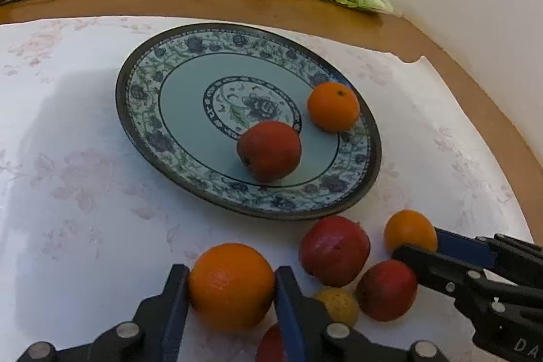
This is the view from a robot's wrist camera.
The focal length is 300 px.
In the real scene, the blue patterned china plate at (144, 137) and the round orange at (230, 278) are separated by 3 in, point to point.
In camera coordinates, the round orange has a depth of 4 in.
